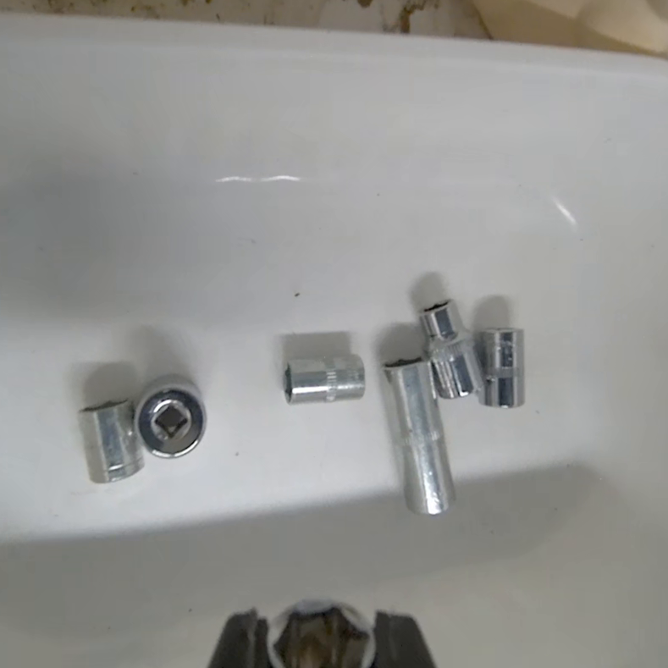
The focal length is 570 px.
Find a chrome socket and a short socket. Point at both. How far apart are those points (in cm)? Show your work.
Chrome socket: pixel (449, 347), depth: about 19.0 cm
Short socket: pixel (331, 379), depth: about 18.5 cm
Offset across the image: about 4.1 cm
Depth offset = 19.0 - 18.5 = 0.5 cm
Distance = sqrt(offset across the image^2 + depth offset^2) = sqrt(4.1^2 + 0.5^2) = 4.1 cm
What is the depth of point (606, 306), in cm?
21.3
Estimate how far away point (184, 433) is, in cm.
16.0
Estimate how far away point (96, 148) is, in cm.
15.2
